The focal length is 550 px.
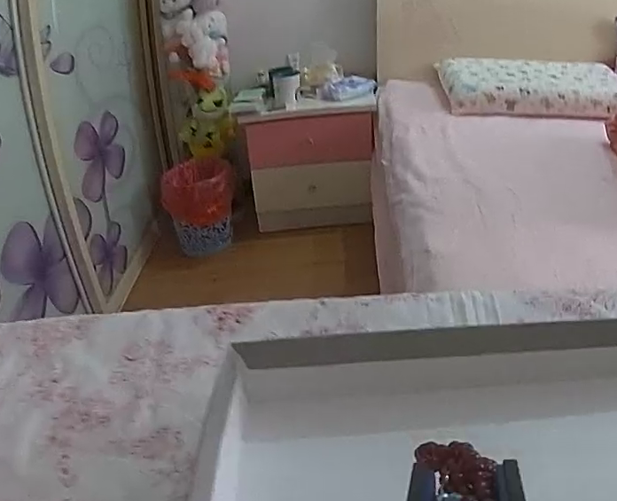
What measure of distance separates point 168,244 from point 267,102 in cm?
64.5

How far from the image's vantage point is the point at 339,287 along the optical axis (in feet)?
5.453

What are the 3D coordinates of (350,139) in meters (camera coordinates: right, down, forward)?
(0.130, -0.377, 1.835)

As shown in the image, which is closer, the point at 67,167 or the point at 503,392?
the point at 503,392

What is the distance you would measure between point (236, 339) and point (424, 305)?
10.4 centimetres

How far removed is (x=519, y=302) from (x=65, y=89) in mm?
1506

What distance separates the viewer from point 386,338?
225 mm

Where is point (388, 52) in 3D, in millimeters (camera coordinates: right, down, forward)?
(260, -747, 1946)

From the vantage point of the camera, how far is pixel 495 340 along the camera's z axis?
0.723 ft

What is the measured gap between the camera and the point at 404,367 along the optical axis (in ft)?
0.740

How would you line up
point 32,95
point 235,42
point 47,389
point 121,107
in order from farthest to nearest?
point 235,42 > point 121,107 > point 32,95 > point 47,389

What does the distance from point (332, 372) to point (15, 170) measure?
50.69 inches

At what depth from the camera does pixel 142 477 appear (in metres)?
0.215

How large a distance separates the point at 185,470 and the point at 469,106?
61.73 inches

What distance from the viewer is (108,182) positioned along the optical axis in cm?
172.6

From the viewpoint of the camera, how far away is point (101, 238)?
1.657m

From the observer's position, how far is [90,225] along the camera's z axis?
1.589 m

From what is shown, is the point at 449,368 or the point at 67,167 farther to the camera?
the point at 67,167

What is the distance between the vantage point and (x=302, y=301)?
31.2cm

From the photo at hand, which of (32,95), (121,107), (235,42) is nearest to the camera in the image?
(32,95)

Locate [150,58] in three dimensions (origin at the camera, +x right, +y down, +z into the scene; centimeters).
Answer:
(-65.6, -75.4, 200.1)

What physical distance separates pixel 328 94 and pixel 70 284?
1043 mm

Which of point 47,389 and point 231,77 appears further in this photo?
point 231,77
